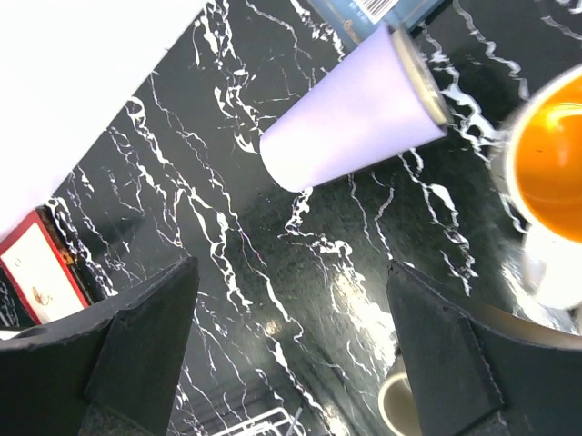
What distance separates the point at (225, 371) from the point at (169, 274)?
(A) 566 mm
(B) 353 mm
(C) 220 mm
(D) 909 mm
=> (B)
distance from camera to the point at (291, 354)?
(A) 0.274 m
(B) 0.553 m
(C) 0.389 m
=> (C)
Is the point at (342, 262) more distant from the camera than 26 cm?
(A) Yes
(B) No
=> (A)
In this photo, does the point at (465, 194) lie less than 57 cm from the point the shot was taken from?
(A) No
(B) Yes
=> (B)
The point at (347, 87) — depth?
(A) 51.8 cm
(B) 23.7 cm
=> (B)
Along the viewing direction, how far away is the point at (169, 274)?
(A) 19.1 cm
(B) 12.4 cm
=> (B)
